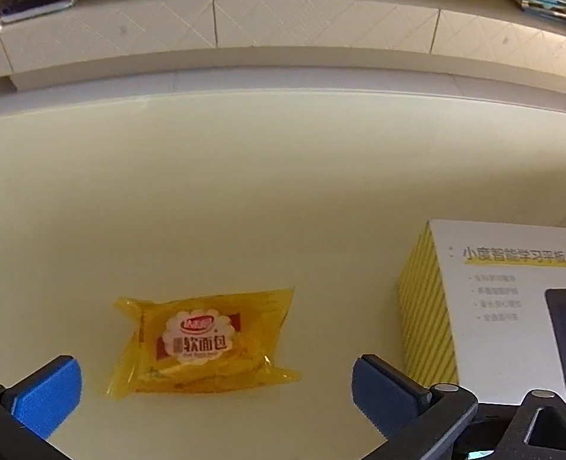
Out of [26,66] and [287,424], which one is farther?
[26,66]

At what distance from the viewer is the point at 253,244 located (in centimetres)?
32.1

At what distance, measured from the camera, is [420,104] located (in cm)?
43.5

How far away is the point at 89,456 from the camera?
0.730 feet

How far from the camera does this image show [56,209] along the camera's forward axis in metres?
0.332

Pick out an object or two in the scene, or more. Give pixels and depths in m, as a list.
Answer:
- TV cabinet [283, 27]: 0.991 m
- yellow bread packet [206, 344]: 0.236 m
- pale yellow table [164, 187]: 0.350 m

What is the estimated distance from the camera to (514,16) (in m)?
1.008

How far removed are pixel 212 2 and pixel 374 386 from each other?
1002mm

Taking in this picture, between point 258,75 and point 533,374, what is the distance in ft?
3.377

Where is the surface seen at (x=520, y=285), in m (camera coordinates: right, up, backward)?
(0.140, -0.030, -0.233)

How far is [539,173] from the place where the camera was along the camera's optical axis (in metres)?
0.391

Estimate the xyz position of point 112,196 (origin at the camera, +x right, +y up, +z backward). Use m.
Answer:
(-0.137, 0.028, -0.342)

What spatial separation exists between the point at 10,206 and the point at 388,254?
12.37 inches

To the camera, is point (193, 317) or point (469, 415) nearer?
point (469, 415)

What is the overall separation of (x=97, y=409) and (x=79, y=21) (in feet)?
3.213

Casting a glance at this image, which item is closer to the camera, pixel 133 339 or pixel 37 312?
pixel 133 339

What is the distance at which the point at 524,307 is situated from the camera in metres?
0.225

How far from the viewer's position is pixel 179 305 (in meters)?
0.250
